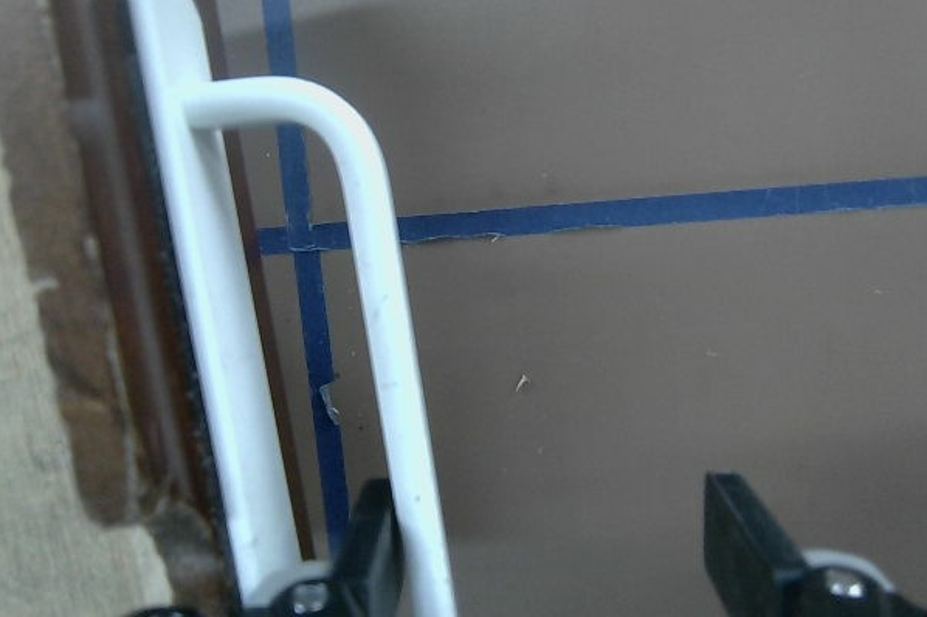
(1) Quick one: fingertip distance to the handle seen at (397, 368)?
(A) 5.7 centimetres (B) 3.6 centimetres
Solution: A
